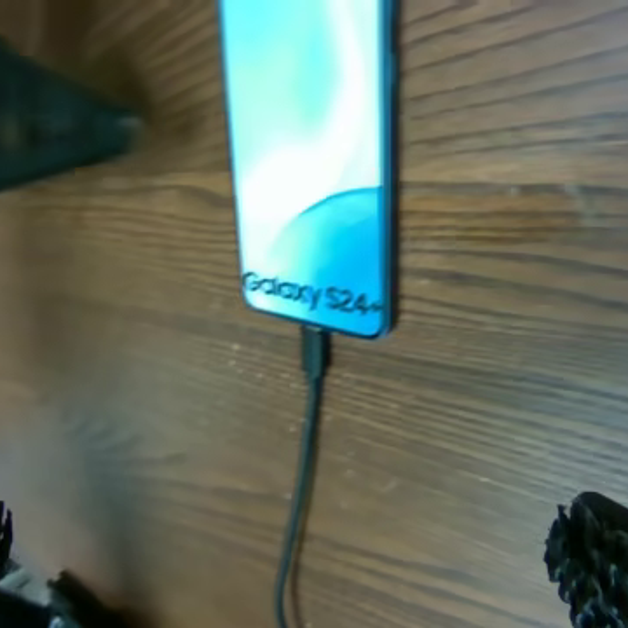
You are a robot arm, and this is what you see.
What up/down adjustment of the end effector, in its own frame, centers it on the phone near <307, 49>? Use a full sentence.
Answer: The TCP, moving up or down in the tool frame to center on the phone near <307, 49>, needs to go 72 millimetres up.
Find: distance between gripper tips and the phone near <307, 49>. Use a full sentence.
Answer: The gap from the gripper tips to the phone near <307, 49> is around 159 millimetres.
